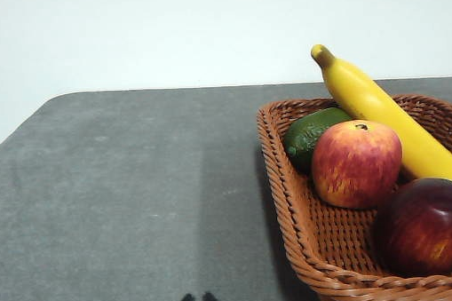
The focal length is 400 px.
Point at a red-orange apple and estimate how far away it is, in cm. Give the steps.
Position in the image: (354, 163)
Endpoints: (352, 208), (360, 120)
Span in the image = sqrt((360 - 352)**2 + (208 - 120)**2) = 88 px
Actual span ~ 7.2 cm
Distance = focal length * actual span / span in the image = 400 * 7.2 / 88 = 32.7 cm
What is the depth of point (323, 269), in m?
0.215
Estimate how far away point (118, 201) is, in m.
0.396
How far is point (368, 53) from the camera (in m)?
0.672
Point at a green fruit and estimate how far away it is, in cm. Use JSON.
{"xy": [309, 135], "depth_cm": 37.6}
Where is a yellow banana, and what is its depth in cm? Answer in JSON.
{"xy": [389, 114], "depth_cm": 37.0}
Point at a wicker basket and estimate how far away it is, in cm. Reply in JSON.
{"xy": [352, 291], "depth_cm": 20.5}
